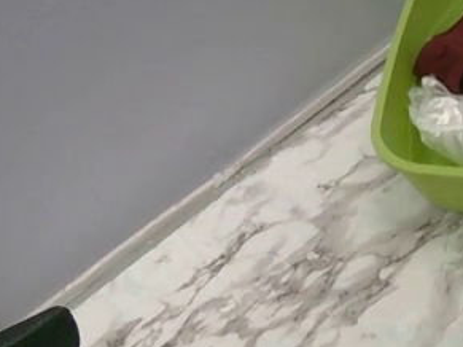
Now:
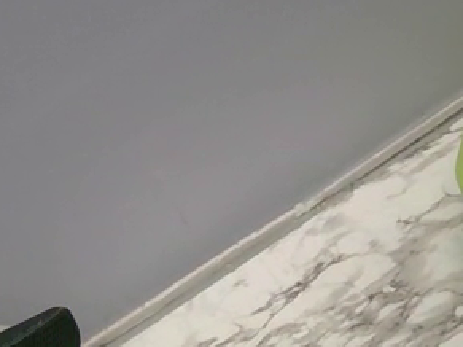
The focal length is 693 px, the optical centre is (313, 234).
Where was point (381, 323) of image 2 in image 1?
[307, 292]
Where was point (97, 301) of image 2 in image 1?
[15, 289]
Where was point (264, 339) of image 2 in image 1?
[191, 316]
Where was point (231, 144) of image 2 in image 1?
[142, 117]
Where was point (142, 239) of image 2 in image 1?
[56, 222]
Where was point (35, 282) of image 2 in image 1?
out of view
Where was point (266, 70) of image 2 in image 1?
[172, 38]
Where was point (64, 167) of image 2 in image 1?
out of view
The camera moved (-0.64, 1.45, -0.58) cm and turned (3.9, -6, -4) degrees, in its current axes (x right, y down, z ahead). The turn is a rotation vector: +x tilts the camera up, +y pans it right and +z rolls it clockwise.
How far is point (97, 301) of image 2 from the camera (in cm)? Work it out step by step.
Match in image 1: (15, 289)
Lens distortion: small
Without the rotation = (15, 289) rotated by (-3.9, 6, 4) degrees = (91, 316)
Shift in y = 316 − 301 = 15 px
Pixels from centre = 316 − 234 = 82 px
Depth = (focal length × move down − pixels from centre × move ahead) / shift = (693 × 1.45 − 82 × (-0.58)) / 15 = (1004.85 − (-47.56)) / 15 = 1052.41 / 15 = 70.2 cm
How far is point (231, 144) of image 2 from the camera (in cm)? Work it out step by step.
Match in image 1: (142, 117)
Lens distortion: small
Without the rotation = (142, 117) rotated by (-3.9, 6, 4) degrees = (225, 158)
Shift in y = 158 − 144 = 14 px
Pixels from centre = 158 − 234 = -76 px
Depth = (focal length × move down − pixels from centre × move ahead) / shift = (693 × 1.45 − (-76) × (-0.58)) / 14 = (1004.85 − 44.08) / 14 = 960.77 / 14 = 68.6 cm
